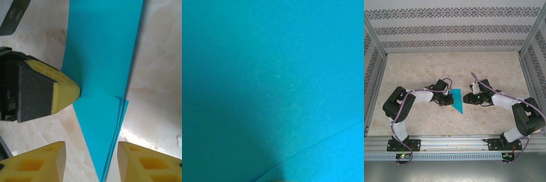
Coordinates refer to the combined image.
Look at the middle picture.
Compute the norm of the vector from the paper near (234, 15) to pixel (194, 92). Use inches. Return JSON.
=> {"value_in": 0.8}
If I'm looking through this camera, how far away is the paper near (234, 15), in inches? Return JSON.
=> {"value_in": 2.8}
Please estimate how far pixel (218, 179) lies from pixel (304, 75). Use inches. Return JSON.
=> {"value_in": 1.5}
